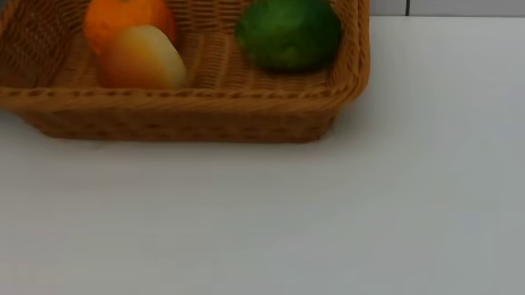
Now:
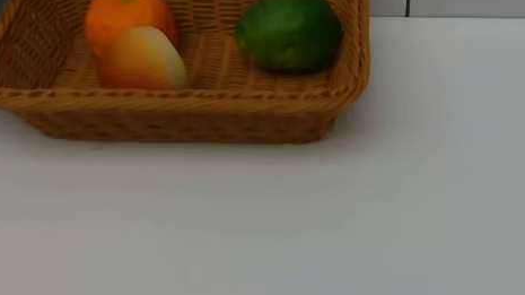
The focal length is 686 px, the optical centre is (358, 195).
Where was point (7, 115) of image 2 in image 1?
[6, 114]
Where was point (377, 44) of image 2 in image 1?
[377, 43]
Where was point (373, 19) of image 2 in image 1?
[373, 18]
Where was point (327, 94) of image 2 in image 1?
[327, 93]
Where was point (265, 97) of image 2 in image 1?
[265, 96]
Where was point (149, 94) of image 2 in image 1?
[148, 93]
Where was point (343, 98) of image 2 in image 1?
[343, 97]
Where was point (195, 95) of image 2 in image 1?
[195, 94]
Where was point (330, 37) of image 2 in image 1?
[329, 36]
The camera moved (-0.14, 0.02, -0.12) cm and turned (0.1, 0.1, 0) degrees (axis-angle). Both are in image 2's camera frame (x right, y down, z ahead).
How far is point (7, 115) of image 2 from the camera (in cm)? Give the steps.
Same point in image 1: (6, 114)
Lens distortion: small
Corrected for the turn = (6, 114) rotated by (-0.1, -0.1, 0) degrees = (5, 115)
Shift in x = 5 − 7 = -2 px, too small to triangulate
Depth by eye ≈ 56.1 cm
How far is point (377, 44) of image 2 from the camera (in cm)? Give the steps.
Same point in image 1: (377, 43)
Lens distortion: small
Corrected for the turn = (377, 43) rotated by (-0.1, -0.1, 0) degrees = (376, 44)
Shift in x = 376 − 377 = -1 px, too small to triangulate
Depth by eye ≈ 63.8 cm
